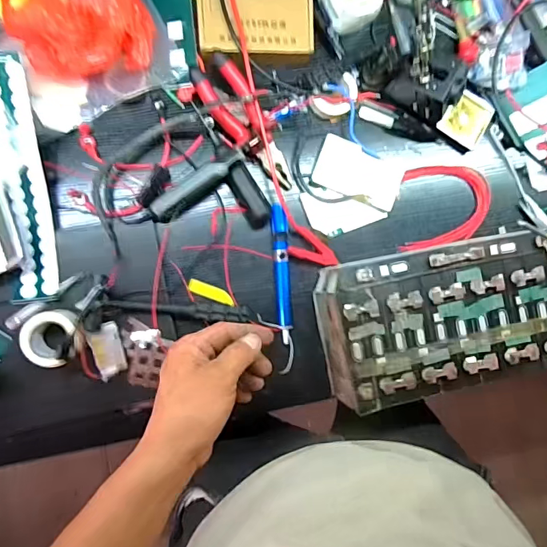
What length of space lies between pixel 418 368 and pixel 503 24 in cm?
51.2

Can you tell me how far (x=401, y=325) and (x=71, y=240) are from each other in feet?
1.417

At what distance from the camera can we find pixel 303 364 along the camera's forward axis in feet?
2.070

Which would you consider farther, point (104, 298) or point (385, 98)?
point (385, 98)

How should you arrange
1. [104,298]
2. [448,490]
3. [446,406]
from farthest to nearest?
[446,406] → [104,298] → [448,490]

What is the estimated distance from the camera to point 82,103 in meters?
0.587

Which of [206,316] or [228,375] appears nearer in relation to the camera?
[228,375]

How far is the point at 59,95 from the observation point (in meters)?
0.570

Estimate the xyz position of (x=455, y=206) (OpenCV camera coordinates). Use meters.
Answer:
(0.272, -0.100, 0.658)

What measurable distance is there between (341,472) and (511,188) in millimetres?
515

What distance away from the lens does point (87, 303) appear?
1.722ft

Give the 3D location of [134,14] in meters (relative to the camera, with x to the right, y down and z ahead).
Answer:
(-0.167, -0.312, 0.538)

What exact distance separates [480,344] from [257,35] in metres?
0.489

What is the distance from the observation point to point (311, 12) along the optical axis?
0.587m

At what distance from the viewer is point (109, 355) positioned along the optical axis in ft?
1.858

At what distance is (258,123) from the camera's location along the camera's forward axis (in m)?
0.589

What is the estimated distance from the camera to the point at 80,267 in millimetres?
588

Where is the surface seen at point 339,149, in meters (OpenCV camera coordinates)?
(0.093, -0.173, 0.619)

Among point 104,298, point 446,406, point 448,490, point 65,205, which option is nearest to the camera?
point 448,490

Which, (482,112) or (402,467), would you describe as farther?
(482,112)

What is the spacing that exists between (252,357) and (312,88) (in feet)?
1.273

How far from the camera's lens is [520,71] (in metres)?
0.631

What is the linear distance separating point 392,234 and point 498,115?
24.0cm
